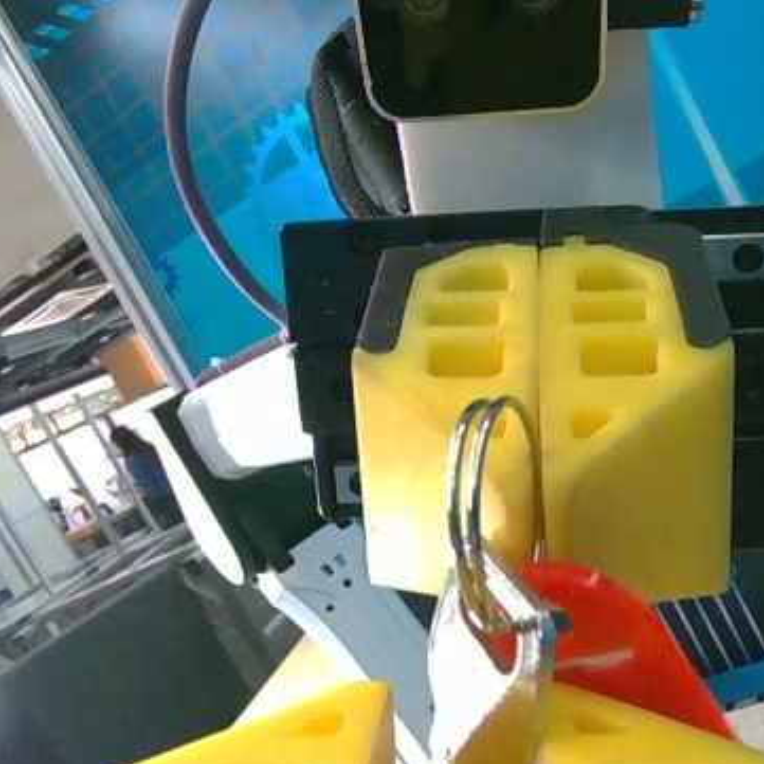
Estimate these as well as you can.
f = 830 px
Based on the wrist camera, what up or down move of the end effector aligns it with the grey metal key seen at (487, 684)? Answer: up by 0.014 m
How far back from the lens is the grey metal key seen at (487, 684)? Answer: approx. 0.079 m
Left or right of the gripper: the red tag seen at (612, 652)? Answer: right
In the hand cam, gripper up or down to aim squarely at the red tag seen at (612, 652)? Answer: up
